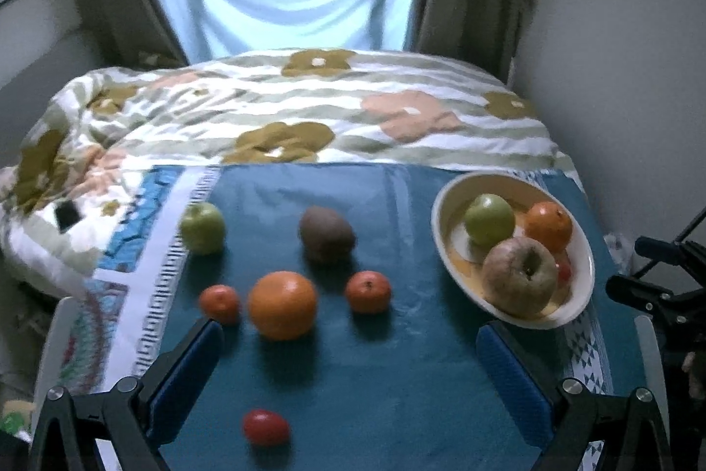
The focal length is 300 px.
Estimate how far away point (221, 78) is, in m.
0.939
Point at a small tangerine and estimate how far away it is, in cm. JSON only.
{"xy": [220, 304], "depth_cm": 22.8}
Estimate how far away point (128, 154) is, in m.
0.717
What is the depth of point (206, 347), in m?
0.090
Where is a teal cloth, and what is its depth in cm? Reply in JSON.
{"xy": [378, 450], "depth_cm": 18.5}
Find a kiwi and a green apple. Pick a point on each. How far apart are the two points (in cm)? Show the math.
Kiwi: at (326, 234), depth ≈ 27.0 cm
Green apple: at (202, 228), depth ≈ 26.1 cm
Gap across the image ≈ 11.9 cm
Depth gap = 27.0 − 26.1 = 0.9 cm
Total distance = √(gap across the image² + depth gap²) = √(11.9² + 0.9²) = 11.9 cm
